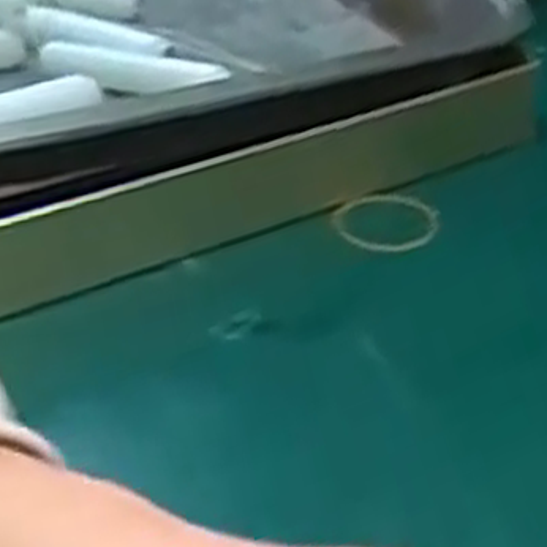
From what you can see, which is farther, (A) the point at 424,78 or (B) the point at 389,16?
(B) the point at 389,16

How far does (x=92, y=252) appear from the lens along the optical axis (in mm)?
467

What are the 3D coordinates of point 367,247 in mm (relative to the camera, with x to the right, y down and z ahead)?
(39, -11, 500)

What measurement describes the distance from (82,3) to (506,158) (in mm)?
222

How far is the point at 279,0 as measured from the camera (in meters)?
0.65

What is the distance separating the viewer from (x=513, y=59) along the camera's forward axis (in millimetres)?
536

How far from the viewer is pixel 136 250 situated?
0.48m

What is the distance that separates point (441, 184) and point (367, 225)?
5.0 cm

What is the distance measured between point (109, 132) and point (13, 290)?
69 millimetres

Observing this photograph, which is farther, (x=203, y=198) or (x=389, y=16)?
(x=389, y=16)

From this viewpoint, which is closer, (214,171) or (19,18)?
(214,171)

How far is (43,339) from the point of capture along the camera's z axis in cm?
45.6

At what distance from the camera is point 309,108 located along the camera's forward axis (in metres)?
0.49

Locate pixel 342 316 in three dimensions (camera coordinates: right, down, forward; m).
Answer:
(0.026, 0.017, 0.461)

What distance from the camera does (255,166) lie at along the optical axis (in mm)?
489

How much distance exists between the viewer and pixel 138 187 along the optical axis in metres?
0.46

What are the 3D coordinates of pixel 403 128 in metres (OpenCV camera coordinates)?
(0.057, -0.063, 0.517)

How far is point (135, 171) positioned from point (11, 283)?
61 mm

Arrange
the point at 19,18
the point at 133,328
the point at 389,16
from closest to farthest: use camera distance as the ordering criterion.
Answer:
1. the point at 133,328
2. the point at 19,18
3. the point at 389,16

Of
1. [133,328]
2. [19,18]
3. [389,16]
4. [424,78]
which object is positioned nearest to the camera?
[133,328]

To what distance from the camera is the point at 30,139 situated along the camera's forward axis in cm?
43.1

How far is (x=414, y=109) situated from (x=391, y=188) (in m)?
0.04

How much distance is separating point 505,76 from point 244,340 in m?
0.18
